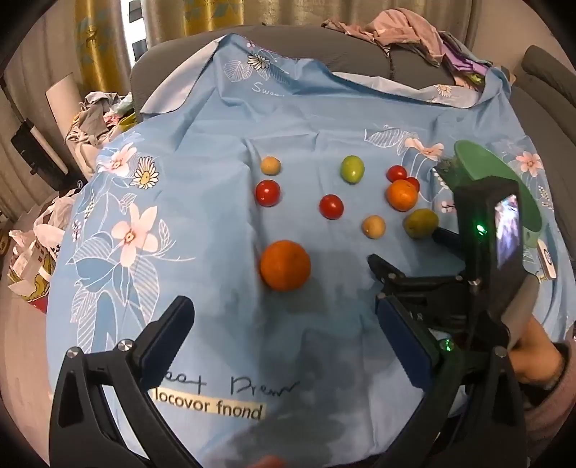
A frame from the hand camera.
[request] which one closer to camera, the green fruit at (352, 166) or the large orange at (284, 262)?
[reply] The large orange is closest.
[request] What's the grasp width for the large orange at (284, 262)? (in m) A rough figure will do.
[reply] About 0.04m.
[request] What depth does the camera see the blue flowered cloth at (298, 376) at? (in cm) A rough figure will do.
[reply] The depth is 14cm.
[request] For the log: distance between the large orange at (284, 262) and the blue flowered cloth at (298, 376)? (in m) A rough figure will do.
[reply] Best guess: 0.09m.
